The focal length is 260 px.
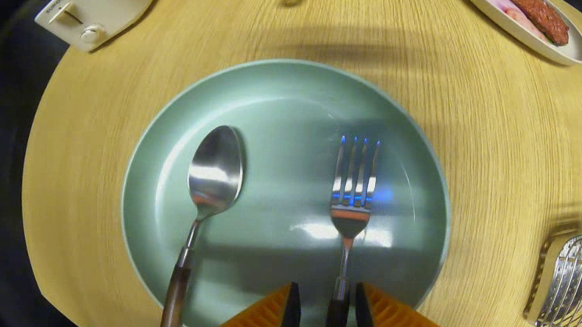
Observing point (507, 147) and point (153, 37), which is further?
point (153, 37)

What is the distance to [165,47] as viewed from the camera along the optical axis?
0.213 m

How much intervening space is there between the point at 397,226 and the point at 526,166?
0.420ft

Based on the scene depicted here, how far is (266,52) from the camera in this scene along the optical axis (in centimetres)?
19.1

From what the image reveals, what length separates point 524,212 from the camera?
133 millimetres

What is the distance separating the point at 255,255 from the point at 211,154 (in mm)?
81

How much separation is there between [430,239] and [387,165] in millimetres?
57

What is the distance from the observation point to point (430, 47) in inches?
6.64

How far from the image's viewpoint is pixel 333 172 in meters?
0.156

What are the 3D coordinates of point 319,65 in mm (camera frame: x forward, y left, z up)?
(140, -15, 66)

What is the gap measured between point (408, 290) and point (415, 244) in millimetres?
33

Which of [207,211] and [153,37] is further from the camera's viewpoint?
[153,37]

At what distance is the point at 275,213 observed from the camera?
160 millimetres

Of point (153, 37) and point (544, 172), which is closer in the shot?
point (544, 172)

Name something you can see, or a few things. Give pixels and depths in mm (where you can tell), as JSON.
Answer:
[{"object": "steel spoon", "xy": [212, 175], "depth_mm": 163}, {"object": "pale green plate", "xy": [283, 101], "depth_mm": 166}, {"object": "steel fork", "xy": [351, 198], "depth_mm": 149}, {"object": "knob", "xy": [93, 36]}]

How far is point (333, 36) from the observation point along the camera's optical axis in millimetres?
184

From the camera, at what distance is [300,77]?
0.500 ft

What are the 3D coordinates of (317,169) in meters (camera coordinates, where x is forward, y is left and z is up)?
(0.159, -0.016, -0.004)
